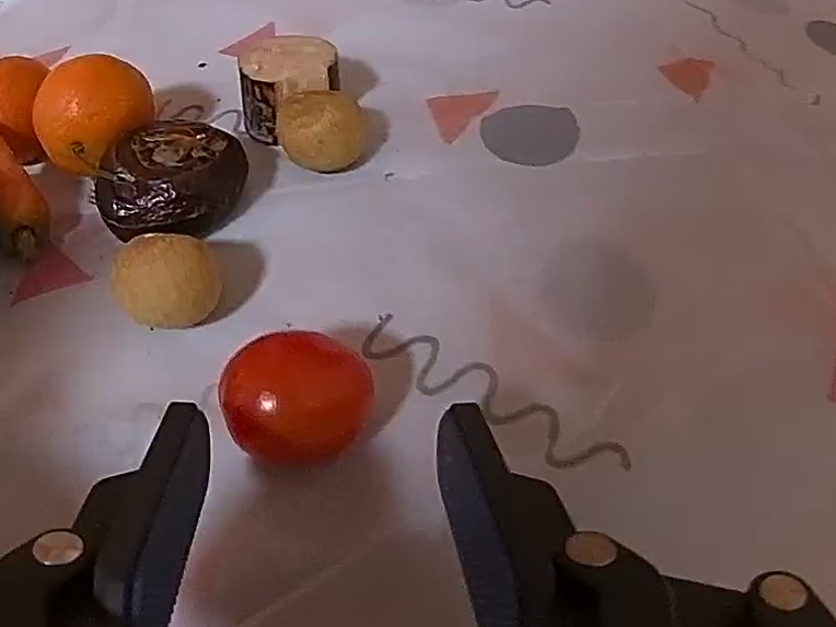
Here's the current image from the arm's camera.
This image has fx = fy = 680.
To pan the camera from the small red fruit near x=295, y=396 toward the carrot, which way should it turn, left or right?
left
If I exchange the positions of the small red fruit near x=295, y=396 and the potato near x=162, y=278, which way does the potato travel in this photo, right or left?
right
Seen from in front of a backlit sign showing this photo, does the potato appear to the left or right of the carrot?
right
If pixel size alone were used to judge real size, would that method underestimate or overestimate the small red fruit near x=295, y=396 relative to the carrot?
overestimate
If a function returns true when its first argument is farther from the camera, does `check(the carrot, the small red fruit near x=295, y=396)` return true?
yes
